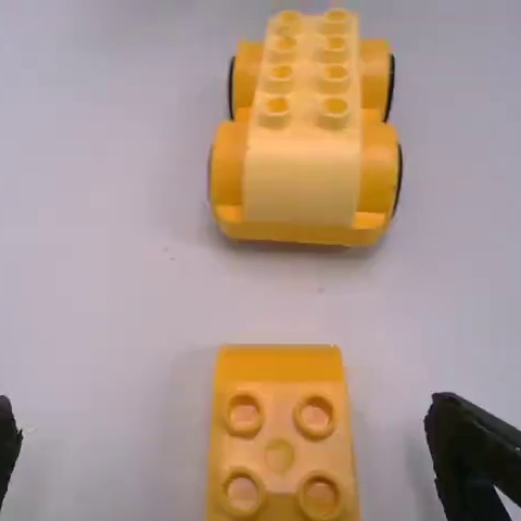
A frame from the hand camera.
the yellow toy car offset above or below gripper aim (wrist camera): up by 4.0 cm
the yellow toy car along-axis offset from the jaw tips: 5.0 cm
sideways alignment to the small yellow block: right by 1.3 cm
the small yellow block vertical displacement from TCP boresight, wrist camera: down by 0.3 cm
